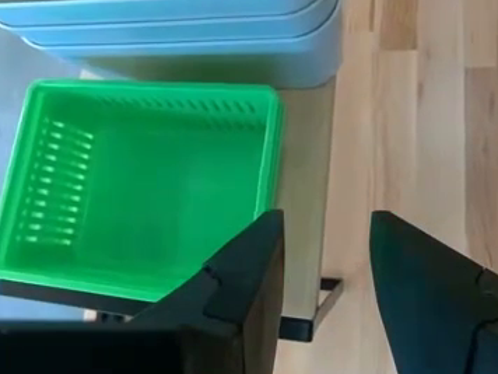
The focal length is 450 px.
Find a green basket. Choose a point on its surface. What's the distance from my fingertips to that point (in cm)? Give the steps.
Where the fingertips would meet: at (336, 233), depth ≈ 11.0 cm
Green basket: at (130, 185), depth ≈ 30.8 cm
Forward = object depth - fingertip depth = 30.8 - 11.0 = 19.8 cm
Right of the fingertips ≈ -12.1 cm
Down from the fingertips ≈ 0.2 cm
Distance = √(forward² + right² + down²) = √(19.8² + (-12.1)² + 0.2²) = 23.2 cm
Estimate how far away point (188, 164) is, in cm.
30.6
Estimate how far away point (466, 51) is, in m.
0.444
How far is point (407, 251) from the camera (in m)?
0.082
